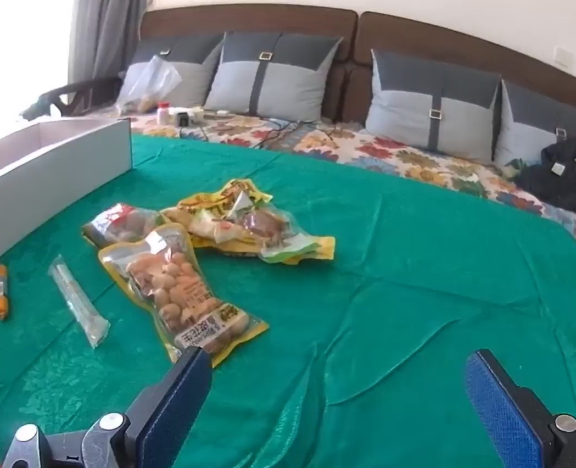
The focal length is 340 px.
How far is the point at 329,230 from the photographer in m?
0.434

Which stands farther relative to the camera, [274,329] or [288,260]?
[288,260]

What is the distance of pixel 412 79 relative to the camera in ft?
4.062

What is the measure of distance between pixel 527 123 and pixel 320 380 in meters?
1.452

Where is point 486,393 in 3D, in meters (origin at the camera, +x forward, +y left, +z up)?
(0.079, -0.058, -0.047)

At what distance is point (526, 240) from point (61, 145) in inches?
30.00

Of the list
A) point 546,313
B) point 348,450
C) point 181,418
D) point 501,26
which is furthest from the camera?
point 501,26

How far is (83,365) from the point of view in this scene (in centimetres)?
22.0

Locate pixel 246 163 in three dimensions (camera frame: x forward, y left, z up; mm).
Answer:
(636, 82, 136)

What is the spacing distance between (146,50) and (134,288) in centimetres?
178.7

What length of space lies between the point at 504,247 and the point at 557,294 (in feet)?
0.395

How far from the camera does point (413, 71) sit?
4.077 feet

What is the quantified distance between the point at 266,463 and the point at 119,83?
6.932ft

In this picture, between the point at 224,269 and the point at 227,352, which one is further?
the point at 224,269

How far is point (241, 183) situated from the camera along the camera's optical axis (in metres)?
0.479

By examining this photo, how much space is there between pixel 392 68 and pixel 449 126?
0.352 metres

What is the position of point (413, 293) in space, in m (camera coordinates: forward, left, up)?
(0.330, -0.131, -0.062)

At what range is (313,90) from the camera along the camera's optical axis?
1373 millimetres

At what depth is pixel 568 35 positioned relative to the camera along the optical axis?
102.1 cm

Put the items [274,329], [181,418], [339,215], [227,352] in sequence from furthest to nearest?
[339,215], [274,329], [227,352], [181,418]

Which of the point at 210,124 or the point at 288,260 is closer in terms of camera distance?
the point at 288,260

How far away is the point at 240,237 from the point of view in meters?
0.346

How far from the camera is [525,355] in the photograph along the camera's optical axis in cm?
25.0
